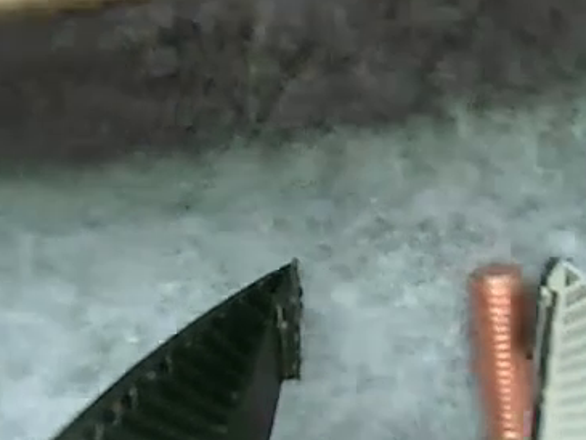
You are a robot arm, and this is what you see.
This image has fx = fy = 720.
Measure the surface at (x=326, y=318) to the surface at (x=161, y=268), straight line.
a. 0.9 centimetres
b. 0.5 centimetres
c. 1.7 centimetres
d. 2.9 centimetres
d. 2.9 centimetres
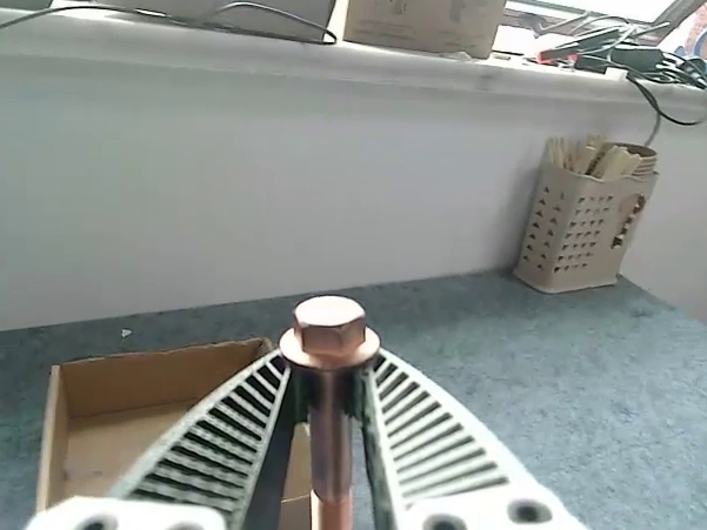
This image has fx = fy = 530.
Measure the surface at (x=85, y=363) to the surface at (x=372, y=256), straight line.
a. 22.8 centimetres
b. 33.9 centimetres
b. 33.9 centimetres
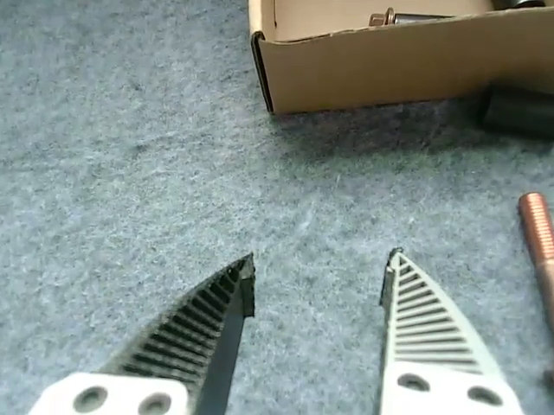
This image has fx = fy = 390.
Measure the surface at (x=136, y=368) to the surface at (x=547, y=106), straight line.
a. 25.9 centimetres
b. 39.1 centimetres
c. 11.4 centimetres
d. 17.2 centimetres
d. 17.2 centimetres
